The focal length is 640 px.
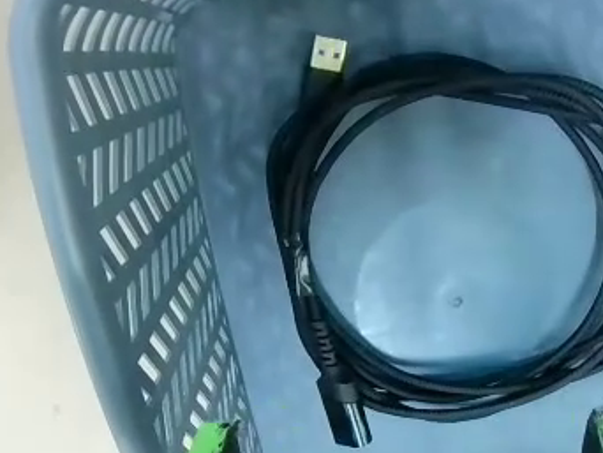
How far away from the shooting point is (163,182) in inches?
8.09

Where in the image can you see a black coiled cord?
(462, 240)

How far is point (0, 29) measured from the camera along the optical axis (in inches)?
9.44

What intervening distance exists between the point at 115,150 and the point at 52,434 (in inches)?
7.76

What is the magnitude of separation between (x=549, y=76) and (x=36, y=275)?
0.233 meters

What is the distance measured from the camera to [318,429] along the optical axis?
0.963 ft

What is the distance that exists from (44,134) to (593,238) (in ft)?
0.762

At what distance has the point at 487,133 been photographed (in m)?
0.253

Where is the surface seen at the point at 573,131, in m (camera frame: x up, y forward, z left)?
(0.040, 0.244, -0.111)

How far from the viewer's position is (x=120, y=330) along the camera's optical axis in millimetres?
152

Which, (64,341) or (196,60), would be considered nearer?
(196,60)

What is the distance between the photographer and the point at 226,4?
9.35 inches

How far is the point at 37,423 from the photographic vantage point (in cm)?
29.4

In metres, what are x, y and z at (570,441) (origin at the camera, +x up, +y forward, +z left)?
(-0.113, 0.298, -0.138)

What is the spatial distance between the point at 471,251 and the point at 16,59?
0.202 m

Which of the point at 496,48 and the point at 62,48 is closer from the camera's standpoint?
the point at 62,48

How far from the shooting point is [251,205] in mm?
261
